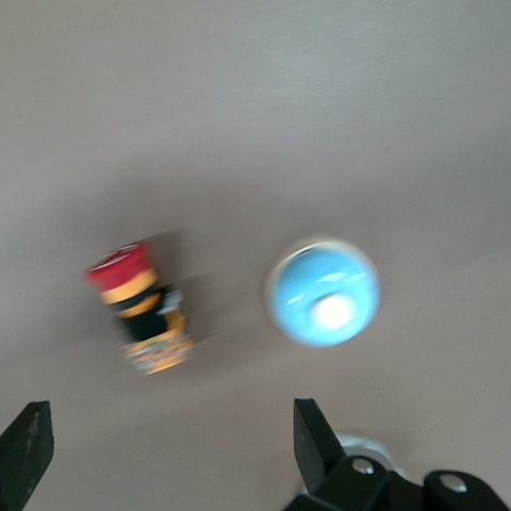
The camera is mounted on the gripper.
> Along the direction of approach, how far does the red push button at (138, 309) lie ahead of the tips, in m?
0.090 m
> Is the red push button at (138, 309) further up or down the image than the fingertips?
up
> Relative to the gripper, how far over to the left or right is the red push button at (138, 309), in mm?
left: 25 mm
